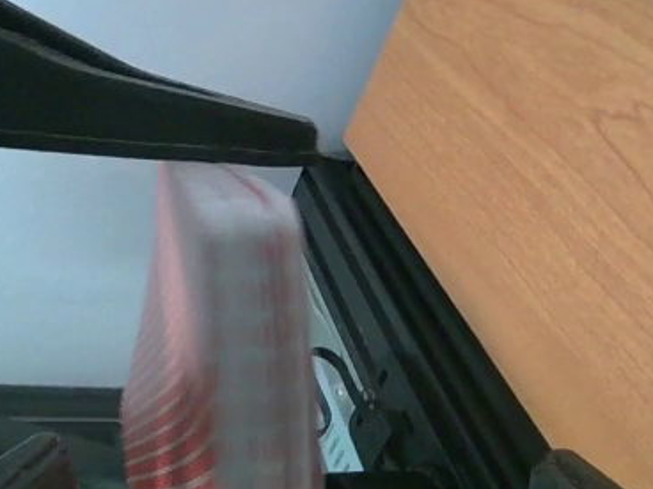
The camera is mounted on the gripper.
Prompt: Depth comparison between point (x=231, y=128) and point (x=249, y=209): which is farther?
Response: point (x=231, y=128)

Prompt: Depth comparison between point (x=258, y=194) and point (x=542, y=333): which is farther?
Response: point (x=542, y=333)

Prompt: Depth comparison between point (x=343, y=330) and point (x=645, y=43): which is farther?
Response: point (x=343, y=330)

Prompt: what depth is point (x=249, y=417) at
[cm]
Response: 6.5 centimeters

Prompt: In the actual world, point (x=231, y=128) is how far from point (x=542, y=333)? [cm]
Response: 24.9 centimeters

